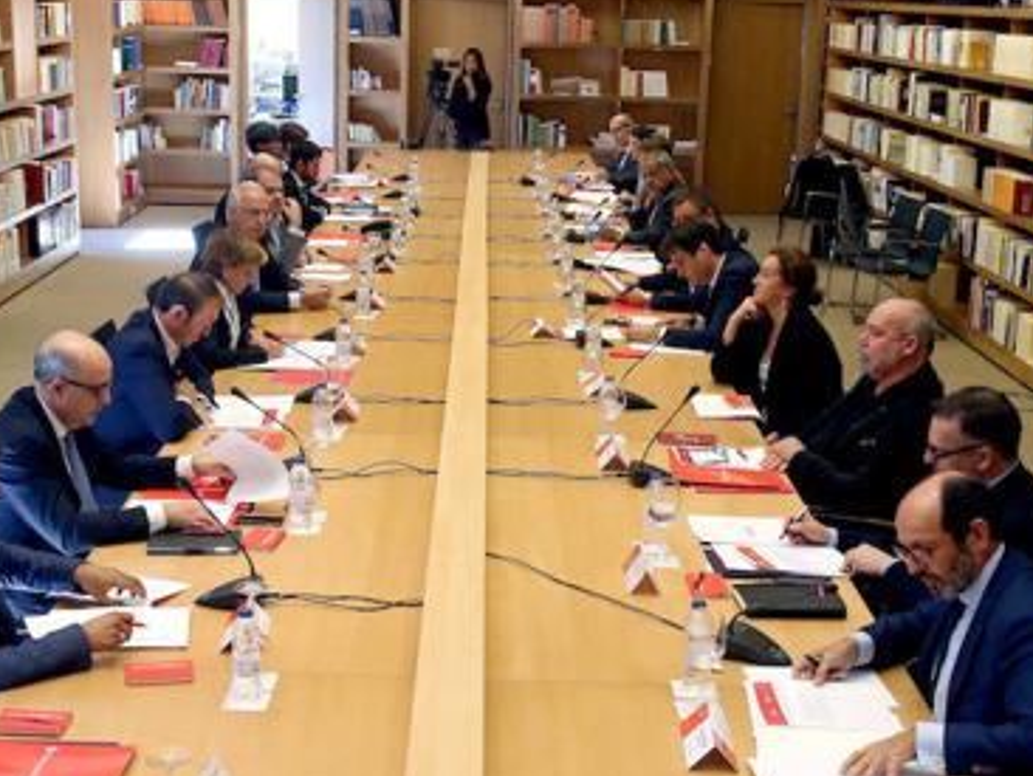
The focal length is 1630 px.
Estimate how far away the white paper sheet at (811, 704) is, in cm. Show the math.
Edge pixels: (745, 698), (898, 704)
Actual size across the view ~ 29.4 cm
Size in pixels = sqrt((898 - 745)**2 + (704 - 698)**2) = 153 px
Depth = focal length * actual size / size in pixels = 1630 * 29.4 / 153 = 313.2 cm
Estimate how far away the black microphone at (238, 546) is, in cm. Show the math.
Edge pixels: (197, 494), (200, 606)
Actual size across the view ~ 24.5 cm
Size in pixels = sqrt((200 - 197)**2 + (606 - 494)**2) = 112 px
Depth = focal length * actual size / size in pixels = 1630 * 24.5 / 112 = 356.6 cm
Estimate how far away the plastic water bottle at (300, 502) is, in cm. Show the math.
Edge pixels: (305, 461), (299, 535)
Actual size across the view ~ 18.7 cm
Size in pixels = sqrt((305 - 299)**2 + (535 - 461)**2) = 74 px
Depth = focal length * actual size / size in pixels = 1630 * 18.7 / 74 = 411.9 cm
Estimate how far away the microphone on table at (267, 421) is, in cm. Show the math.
Edge pixels: (237, 386), (299, 462)
Actual size across the view ~ 30.7 cm
Size in pixels = sqrt((299 - 237)**2 + (462 - 386)**2) = 98 px
Depth = focal length * actual size / size in pixels = 1630 * 30.7 / 98 = 510.6 cm
